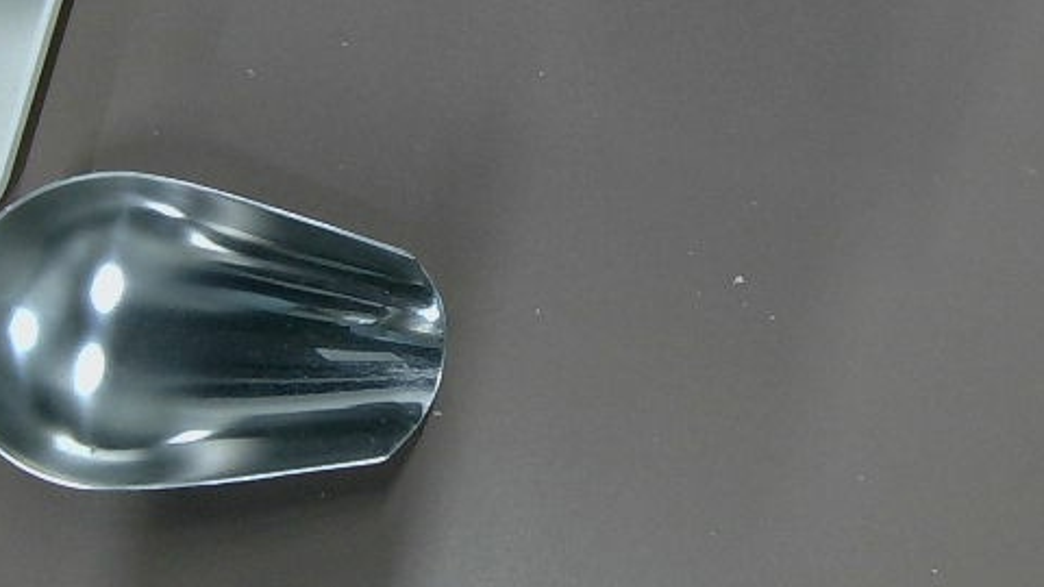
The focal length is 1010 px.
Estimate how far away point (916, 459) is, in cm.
34.9
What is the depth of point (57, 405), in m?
0.32
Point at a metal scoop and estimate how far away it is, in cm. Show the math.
Location: (196, 338)
Edges: (157, 177), (157, 488)
Size in the image = 488 − 177 = 311 px
Real size ≈ 10.1 cm
Depth = focal length × real size / size in the image = 1010 × 10.1 / 311 = 32.8 cm
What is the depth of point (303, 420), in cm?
33.8
